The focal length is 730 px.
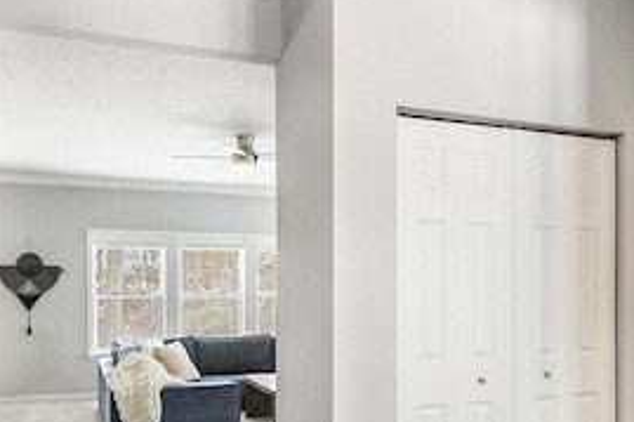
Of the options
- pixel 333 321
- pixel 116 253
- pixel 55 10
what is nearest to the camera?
pixel 333 321

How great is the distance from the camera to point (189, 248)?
9.69 meters

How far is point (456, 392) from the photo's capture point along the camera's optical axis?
10.3 ft

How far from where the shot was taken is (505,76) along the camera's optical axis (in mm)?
3306

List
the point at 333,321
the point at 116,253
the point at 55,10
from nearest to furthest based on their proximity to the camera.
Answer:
the point at 333,321 → the point at 55,10 → the point at 116,253

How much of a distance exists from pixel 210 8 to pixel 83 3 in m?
0.55

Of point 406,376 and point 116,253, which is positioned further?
point 116,253

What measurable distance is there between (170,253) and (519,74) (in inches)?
274

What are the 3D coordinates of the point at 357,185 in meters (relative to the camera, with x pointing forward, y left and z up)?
(2.99, -0.17, 0.10)

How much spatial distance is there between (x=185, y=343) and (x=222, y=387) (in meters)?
3.05

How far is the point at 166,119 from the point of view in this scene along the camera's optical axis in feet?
20.7

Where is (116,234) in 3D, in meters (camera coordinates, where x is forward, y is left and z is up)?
(9.40, 2.45, -0.34)

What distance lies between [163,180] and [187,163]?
4.26ft

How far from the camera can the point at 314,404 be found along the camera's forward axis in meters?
3.06

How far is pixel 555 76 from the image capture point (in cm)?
340

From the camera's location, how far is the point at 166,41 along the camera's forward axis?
3566 millimetres

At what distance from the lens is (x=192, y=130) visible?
265 inches

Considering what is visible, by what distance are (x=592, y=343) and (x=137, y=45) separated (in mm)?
2576

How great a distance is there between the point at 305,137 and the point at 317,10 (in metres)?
0.53

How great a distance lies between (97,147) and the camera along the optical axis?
7519 mm

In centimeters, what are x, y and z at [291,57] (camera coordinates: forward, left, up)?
(356, 10, 70)

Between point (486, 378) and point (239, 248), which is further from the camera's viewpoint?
point (239, 248)
